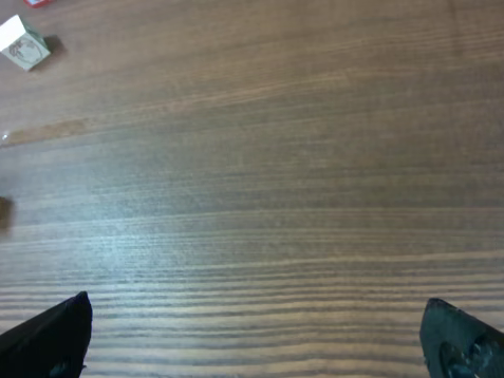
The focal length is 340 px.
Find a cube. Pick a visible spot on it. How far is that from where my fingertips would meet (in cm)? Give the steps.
Where the fingertips would meet: at (255, 314), depth ≈ 9.5 cm
Cube: at (19, 41), depth ≈ 30.5 cm
Ahead = object depth − fingertip depth = 30.5 − 9.5 = 21.0 cm
Right of the fingertips ≈ -21.3 cm
Down from the fingertips ≈ -16.7 cm
Straight-line distance = √(ahead² + right² + down²) = √(21.0² + (-21.3)² + (-16.7)²) = 34.3 cm
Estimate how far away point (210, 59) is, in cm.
27.7
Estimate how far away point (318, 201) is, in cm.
21.6
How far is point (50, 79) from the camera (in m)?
0.317
